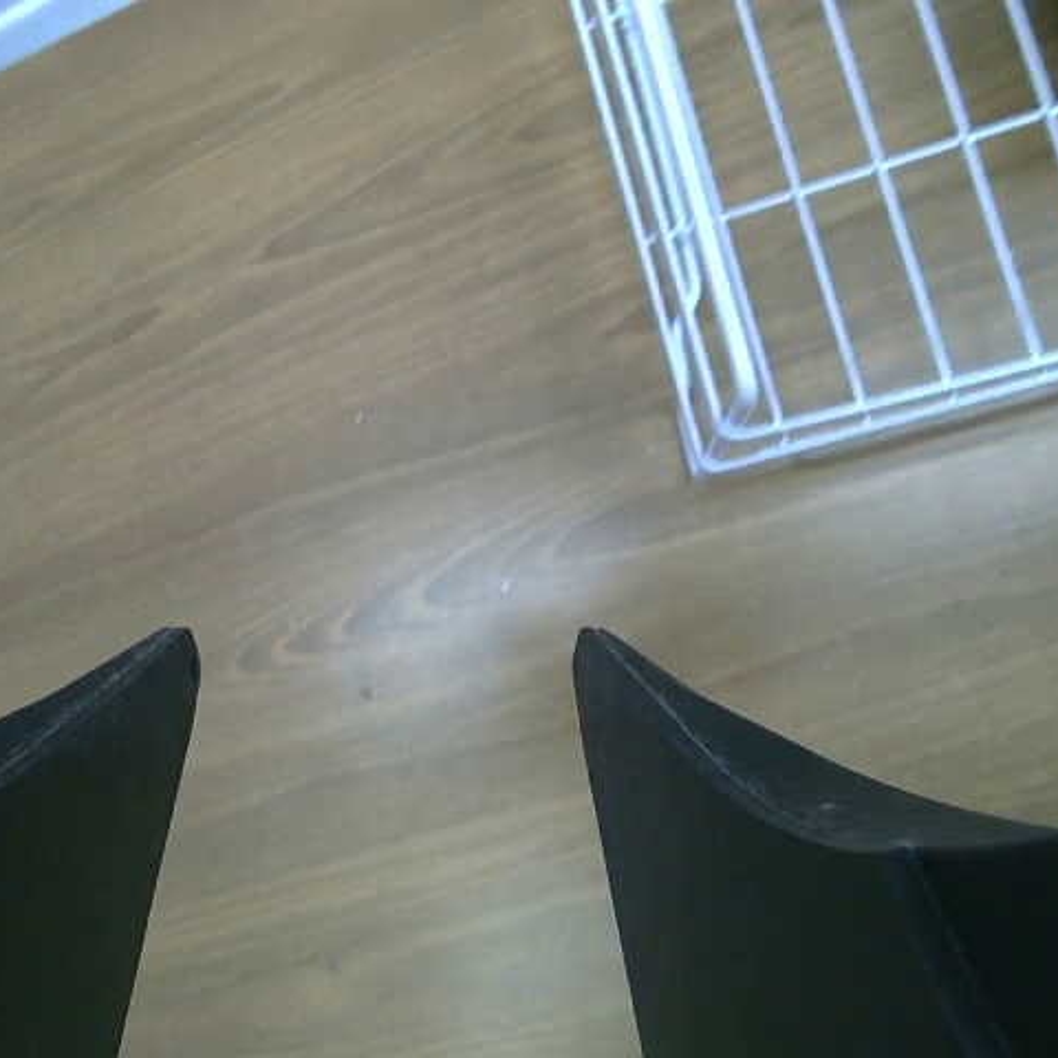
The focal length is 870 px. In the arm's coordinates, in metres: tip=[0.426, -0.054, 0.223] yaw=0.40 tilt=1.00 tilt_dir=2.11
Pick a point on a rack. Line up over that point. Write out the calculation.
Rack: pixel (869, 186)
Going straight down, the gripper lands at: (514, 642)
Offset right in the image ≈ 0.140 m
Offset up in the image ≈ 0.173 m
Image right, in the arm's axes = (cos(yaw), sin(yaw)) = (cos(0.40), sin(0.40)) = (0.921, 0.389)
Image up, in the arm's axes = (-sin(yaw), cos(yaw)) = (-0.389, 0.921)
Move = offset right · image right + offset up · image up = 0.140 · (0.921, 0.389) + 0.173 · (-0.389, 0.921) = (0.062, 0.214) m
New position = tip + move = (0.426, -0.054) + (0.062, 0.214) = (0.488, 0.160) m
Distance to move = √(0.062² + 0.214²) = 0.223 m
Lined up before moving (within 0.02 m)? 0.223 ≥ 0.02, so no
